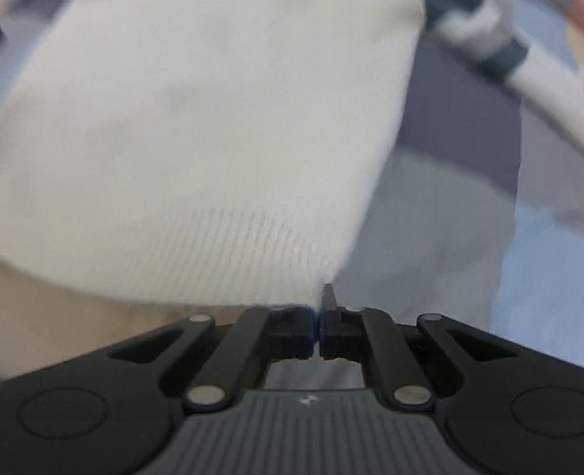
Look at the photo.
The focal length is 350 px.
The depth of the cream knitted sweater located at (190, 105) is twenty-six centimetres.
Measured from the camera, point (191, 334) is eight centimetres away.
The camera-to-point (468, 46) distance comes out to thirty-three centimetres.
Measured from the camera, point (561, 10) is forty-seven centimetres away.
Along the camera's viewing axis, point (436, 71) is thirty-four centimetres out.
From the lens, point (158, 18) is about twenty-eight centimetres away.
